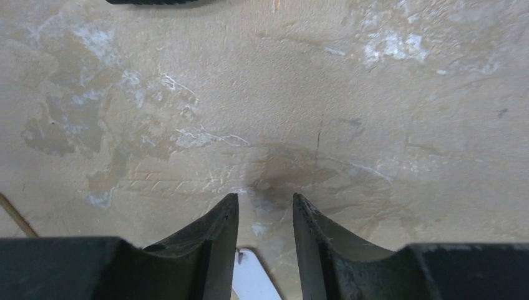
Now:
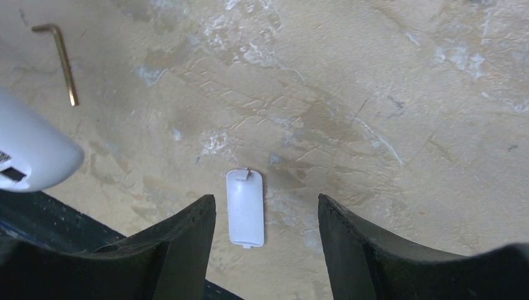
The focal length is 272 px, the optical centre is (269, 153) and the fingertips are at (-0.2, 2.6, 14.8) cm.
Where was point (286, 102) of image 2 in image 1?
[240, 170]
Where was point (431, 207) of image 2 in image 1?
[446, 210]
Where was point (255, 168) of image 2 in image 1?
[243, 245]
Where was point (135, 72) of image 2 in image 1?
[87, 202]
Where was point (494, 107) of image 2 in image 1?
[459, 81]
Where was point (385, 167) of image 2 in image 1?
[374, 191]
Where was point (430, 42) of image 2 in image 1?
[354, 46]
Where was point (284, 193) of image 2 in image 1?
[285, 257]
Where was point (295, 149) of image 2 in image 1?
[273, 211]
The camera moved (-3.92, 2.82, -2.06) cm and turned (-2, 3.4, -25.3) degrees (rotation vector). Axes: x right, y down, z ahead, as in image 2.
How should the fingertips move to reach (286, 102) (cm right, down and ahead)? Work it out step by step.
Match in image 1: (240, 170)
Lens distortion: small
With the camera's turn undone = (240, 170) rotated by (2, -3.4, 25.3) degrees = (222, 143)
Shift in x = 222 − 286 = -64 px
Pixels from centre = 222 − 269 = -47 px
Depth = (focal length × move right − pixels from centre × move ahead) / shift = (272 × (-3.92) − (-47) × (-2.06)) / (-64) = (-1066.24 − 96.82) / (-64) = -1163.06 / (-64) = 18.2 cm
Right of the camera = (x − centre x) × depth / focal length = (286 − 269) × 18.2 / 272 = 1.1 cm
Down from the camera = (y − centre y) × depth / focal length = (102 − 153) × 18.2 / 272 = -3.4 cm
From the fingertips = (right, down, depth) − fingertips = (1.1, -3.4, 18.2) − (-0.2, 2.6, 14.8) = (1.3, -6.0, 3.4) cm
If I closed now, would that point be between the fingertips? no
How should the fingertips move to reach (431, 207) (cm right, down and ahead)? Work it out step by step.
Match in image 1: (446, 210)
Lens distortion: small
With the camera's turn undone = (446, 210) rotated by (2, -3.4, 25.3) degrees = (386, 262)
Shift in y = 262 − 207 = 55 px
Pixels from centre = 262 − 153 = 109 px
Depth = (focal length × move down − pixels from centre × move ahead) / shift = (272 × 2.82 − 109 × (-2.06)) / 55 = (767.04 − (-224.54)) / 55 = 991.58 / 55 = 18.0 cm
Right of the camera ≈ 10.9 cm
Down from the camera ≈ 3.6 cm
From the fingertips = (right, down, depth) − fingertips = (10.9, 3.6, 18.0) − (-0.2, 2.6, 14.8) = (11.1, 1.0, 3.2) cm
If I closed now, would that point be between the fingertips? no
